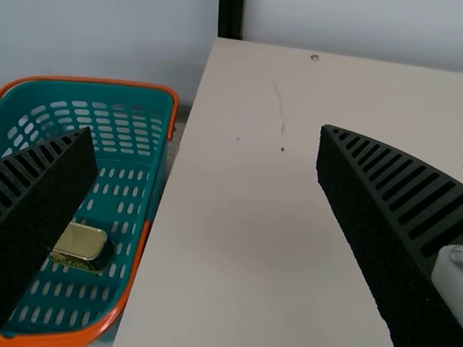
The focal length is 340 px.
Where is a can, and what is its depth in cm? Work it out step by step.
Pixel: (82, 240)
Edge pixels: (77, 268), (90, 226)
Apparent size = sqrt((90 - 77)^2 + (268 - 226)^2) = 44 px
True size: about 6.8 cm
Distance from the camera = focal length * true size / apparent size = 340 * 6.8 / 44 = 52.5 cm
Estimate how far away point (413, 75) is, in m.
0.548
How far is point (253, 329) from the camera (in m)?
0.299
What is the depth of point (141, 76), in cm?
75.0
